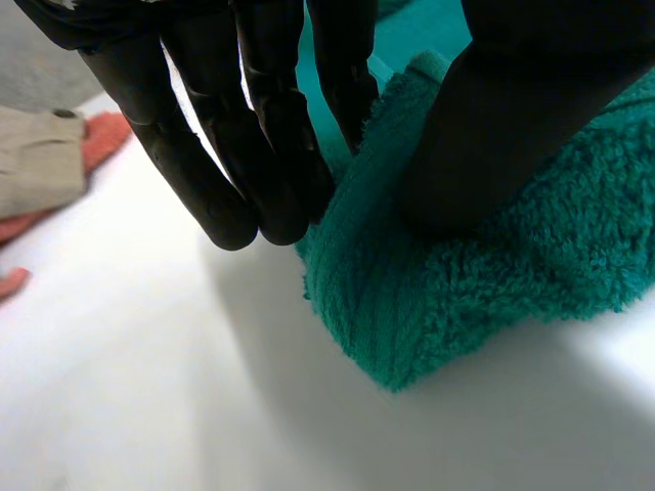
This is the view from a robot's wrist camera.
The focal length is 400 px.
From this vantage point, how far off is point (x=102, y=97)?
1. 1.070 m
2. 0.556 m
3. 3.966 m
4. 2.060 m
Answer: 2.
